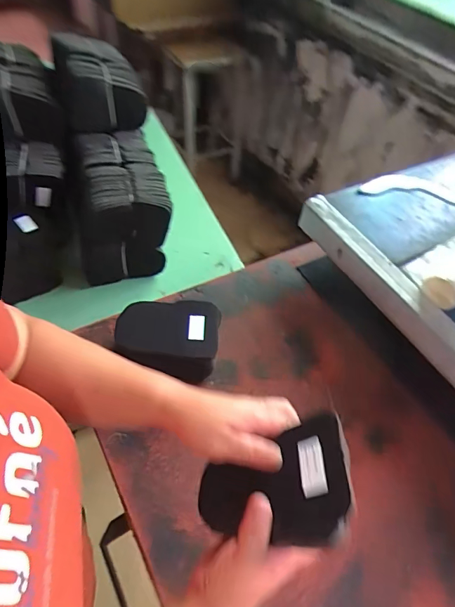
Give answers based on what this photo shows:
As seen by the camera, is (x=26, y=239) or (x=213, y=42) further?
(x=213, y=42)

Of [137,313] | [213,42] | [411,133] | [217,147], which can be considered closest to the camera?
[137,313]

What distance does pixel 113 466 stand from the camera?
0.527 meters

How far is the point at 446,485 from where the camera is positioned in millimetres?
508

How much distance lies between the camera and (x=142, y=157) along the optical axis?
2.552 ft

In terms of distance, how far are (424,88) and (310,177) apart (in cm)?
72.5

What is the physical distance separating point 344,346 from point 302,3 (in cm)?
138.2

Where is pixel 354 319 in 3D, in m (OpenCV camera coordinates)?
(0.211, 0.026, 0.684)

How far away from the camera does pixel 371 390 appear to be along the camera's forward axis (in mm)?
615

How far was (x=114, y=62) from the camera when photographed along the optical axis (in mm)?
796

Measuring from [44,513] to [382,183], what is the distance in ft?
2.346

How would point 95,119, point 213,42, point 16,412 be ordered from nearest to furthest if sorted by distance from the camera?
point 16,412 < point 95,119 < point 213,42

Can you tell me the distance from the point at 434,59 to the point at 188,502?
1402 mm

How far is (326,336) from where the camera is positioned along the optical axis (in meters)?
0.671

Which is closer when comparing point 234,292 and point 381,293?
point 381,293

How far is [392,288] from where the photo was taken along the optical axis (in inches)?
23.64

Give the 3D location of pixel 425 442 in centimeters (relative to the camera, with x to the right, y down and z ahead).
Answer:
(27.2, 19.0, 56.4)

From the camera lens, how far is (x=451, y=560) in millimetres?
482

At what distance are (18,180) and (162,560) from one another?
0.622 metres

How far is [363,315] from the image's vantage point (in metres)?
0.685

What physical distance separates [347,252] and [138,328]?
0.342 m

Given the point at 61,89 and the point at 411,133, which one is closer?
the point at 61,89

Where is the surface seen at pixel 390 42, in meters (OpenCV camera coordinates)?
(0.524, -0.837, 1.317)
